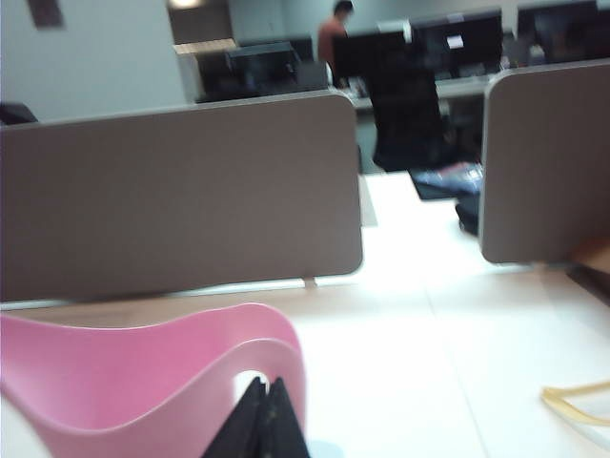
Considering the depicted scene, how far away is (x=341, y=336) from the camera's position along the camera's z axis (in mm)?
654

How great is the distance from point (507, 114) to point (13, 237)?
84.1cm

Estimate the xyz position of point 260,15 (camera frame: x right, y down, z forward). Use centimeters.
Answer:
(-61.3, -260.6, 536.3)

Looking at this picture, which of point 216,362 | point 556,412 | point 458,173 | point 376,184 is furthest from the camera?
point 376,184

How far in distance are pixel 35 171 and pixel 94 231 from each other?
13.1cm

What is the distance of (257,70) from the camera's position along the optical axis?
12.034 ft

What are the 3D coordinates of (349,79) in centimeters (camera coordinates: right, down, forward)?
(34.2, -130.0, 382.0)

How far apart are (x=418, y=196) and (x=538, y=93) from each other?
0.592 m

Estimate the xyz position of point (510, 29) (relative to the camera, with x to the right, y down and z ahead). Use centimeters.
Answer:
(189.6, -188.1, 413.0)

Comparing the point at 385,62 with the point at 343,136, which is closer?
the point at 343,136

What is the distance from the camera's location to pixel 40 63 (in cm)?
186.1

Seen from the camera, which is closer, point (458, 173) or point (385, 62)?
point (458, 173)

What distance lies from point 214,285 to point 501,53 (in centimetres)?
360.3

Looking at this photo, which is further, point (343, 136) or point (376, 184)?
point (376, 184)

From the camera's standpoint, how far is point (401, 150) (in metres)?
3.017

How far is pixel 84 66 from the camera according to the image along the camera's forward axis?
6.584ft

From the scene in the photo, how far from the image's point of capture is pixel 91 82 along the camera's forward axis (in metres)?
2.036

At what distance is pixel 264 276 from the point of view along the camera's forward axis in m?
0.786

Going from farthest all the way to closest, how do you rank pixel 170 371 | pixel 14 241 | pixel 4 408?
pixel 14 241 → pixel 4 408 → pixel 170 371

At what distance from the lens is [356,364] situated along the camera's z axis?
59.1 centimetres

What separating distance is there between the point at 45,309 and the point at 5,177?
264 millimetres

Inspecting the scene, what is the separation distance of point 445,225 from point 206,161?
1.894 feet

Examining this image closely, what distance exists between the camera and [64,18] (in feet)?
6.330
